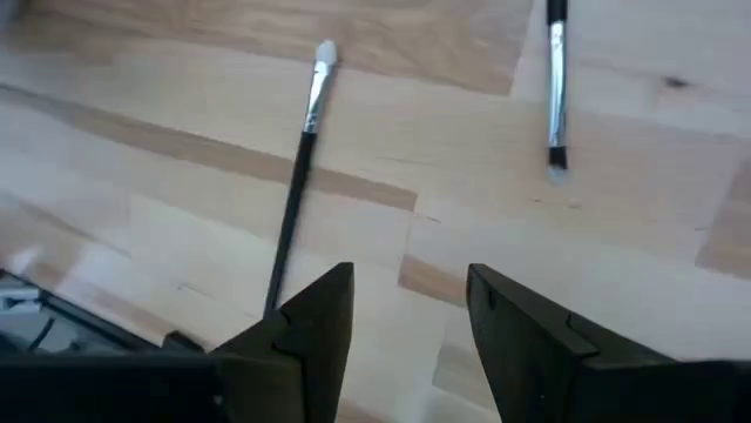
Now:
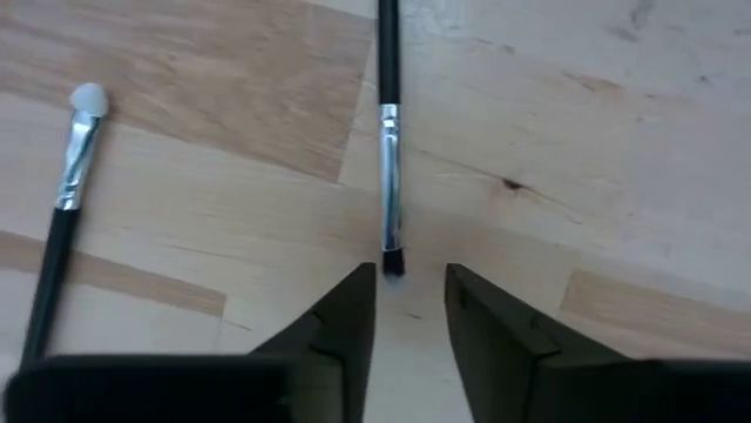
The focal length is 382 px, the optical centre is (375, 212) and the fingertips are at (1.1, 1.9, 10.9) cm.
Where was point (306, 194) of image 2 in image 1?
[483, 108]
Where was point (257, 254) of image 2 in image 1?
[441, 159]
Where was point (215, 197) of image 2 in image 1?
[411, 117]
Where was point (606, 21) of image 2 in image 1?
out of view
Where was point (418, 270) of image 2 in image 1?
[582, 167]
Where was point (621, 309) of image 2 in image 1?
out of view
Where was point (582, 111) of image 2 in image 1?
out of view
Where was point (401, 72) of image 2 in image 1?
out of view
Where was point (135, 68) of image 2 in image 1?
[354, 26]
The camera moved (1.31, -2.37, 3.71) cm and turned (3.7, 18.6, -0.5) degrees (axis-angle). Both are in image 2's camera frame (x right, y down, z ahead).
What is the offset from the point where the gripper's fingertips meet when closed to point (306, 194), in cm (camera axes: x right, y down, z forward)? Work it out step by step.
Same point in image 1: (483, 108)
Lens distortion: small
Without the rotation = (483, 108) rotated by (-3.7, -18.6, 0.5) degrees = (356, 138)
Disparity in y = 138 − 194 = -56 px
Pixels from centre = 138 − 212 = -74 px
Depth = (focal length × move down − pixels from centre × move ahead) ÷ disparity = (382 × (-2.37) − (-74) × 3.71) ÷ (-56) = (-905.34 − (-274.54)) ÷ (-56) = -630.8 ÷ (-56) = 11.3 cm
Right of the camera = (x − centre x) × depth ÷ focal length = (306 − 375) × 11.3 ÷ 382 = -2.0 cm
Down from the camera = (y − centre y) × depth ÷ focal length = (194 − 212) × 11.3 ÷ 382 = -0.5 cm
From the fingertips = (right, down, depth) − fingertips = (-2.0, -0.5, 11.3) − (1.1, 1.9, 10.9) = (-3.1, -2.4, 0.4) cm
Between the fingers? no
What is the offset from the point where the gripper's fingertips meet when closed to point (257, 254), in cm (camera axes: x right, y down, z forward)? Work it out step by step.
Same point in image 1: (441, 159)
Lens distortion: small
Without the rotation = (441, 159) rotated by (-3.7, -18.6, 0.5) degrees = (316, 184)
Disparity in y = 184 − 254 = -70 px
Pixels from centre = 184 − 212 = -28 px
Depth = (focal length × move down − pixels from centre × move ahead) ÷ disparity = (382 × (-2.37) − (-28) × 3.71) ÷ (-70) = (-905.34 − (-103.88)) ÷ (-70) = -801.46 ÷ (-70) = 11.4 cm
Right of the camera = (x − centre x) × depth ÷ focal length = (257 − 375) × 11.4 ÷ 382 = -3.5 cm
Down from the camera = (y − centre y) × depth ÷ focal length = (254 − 212) × 11.4 ÷ 382 = 1.3 cm
From the fingertips = (right, down, depth) − fingertips = (-3.5, 1.3, 11.4) − (1.1, 1.9, 10.9) = (-4.6, -0.6, 0.5) cm
Between the fingers? maybe
